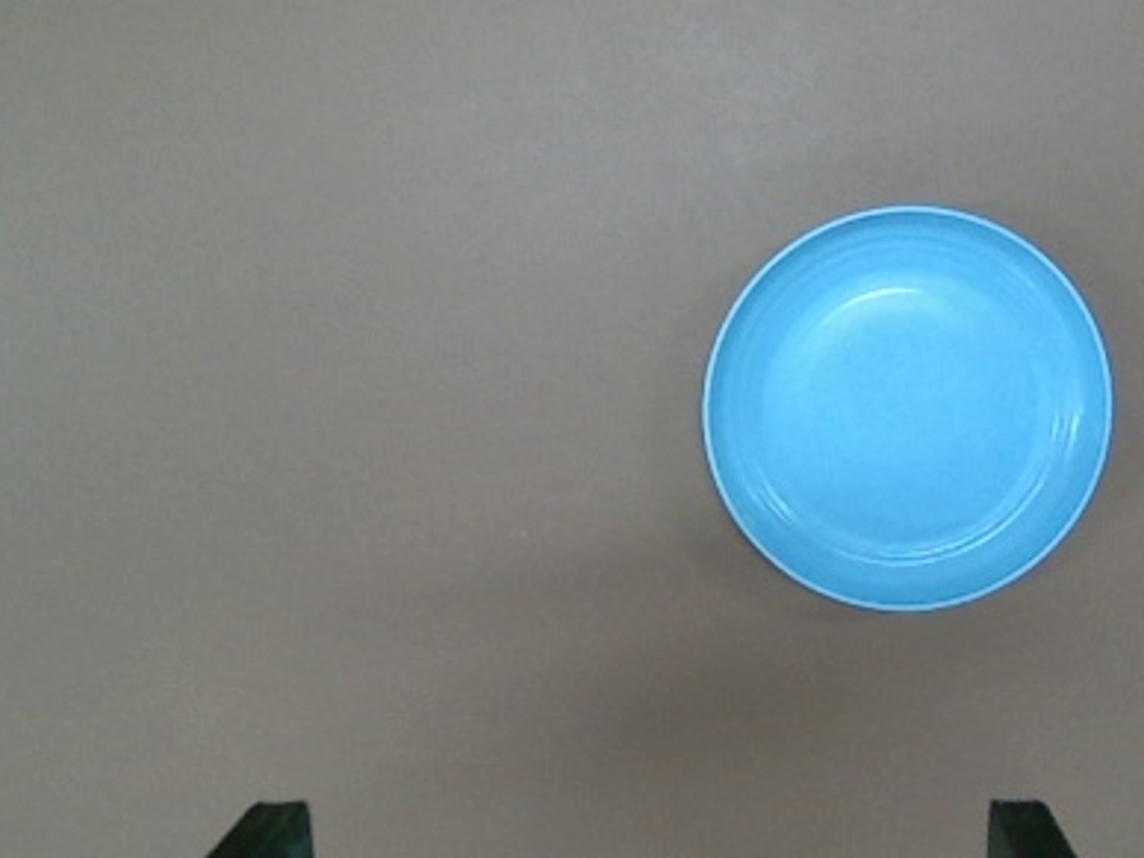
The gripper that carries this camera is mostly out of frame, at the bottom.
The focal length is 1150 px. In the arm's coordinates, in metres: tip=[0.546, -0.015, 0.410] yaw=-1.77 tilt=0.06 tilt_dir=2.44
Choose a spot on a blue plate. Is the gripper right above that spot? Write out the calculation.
Blue plate: at (909, 367)
Going straight down, the gripper lands at: (728, 406)
Offset right in the picture ≈ 0.089 m
Offset up in the picture ≈ 0.017 m
Picture right, in the arm's axes = (cos(yaw), sin(yaw)) = (cos(-1.77), sin(-1.77)) = (-0.198, -0.980)
Picture up, in the arm's axes = (-sin(yaw), cos(yaw)) = (0.980, -0.198)
Move = offset right × picture right + offset up × picture up = 0.089 × (-0.198, -0.980) + 0.017 × (0.980, -0.198) = (-0.001, -0.091) m
Goal = tip + move = (0.546, -0.015) + (-0.001, -0.091) = (0.545, -0.106) m
Distance to move = √((-0.001)² + (-0.091)²) = 0.091 m
Lined up (within 0.02 m)? 0.091 ≥ 0.02, so no
